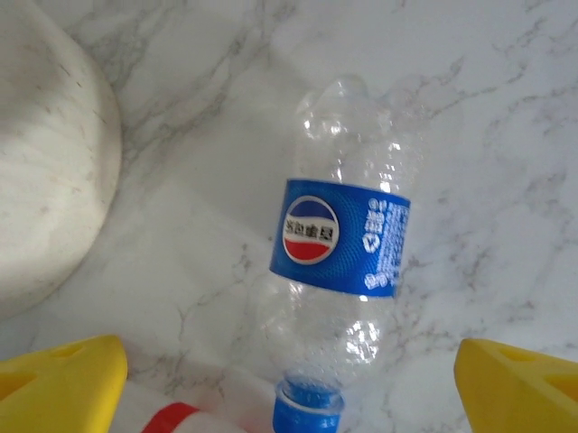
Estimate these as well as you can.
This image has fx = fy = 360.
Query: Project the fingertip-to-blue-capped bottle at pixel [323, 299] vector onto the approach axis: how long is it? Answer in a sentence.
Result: The remaining forward travel before the fingers are even with the blue-capped bottle is 45 millimeters.
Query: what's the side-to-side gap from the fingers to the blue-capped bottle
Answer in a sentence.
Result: The horizontal offset in the image from the tool tip to the blue-capped bottle is 13 millimeters to the right.
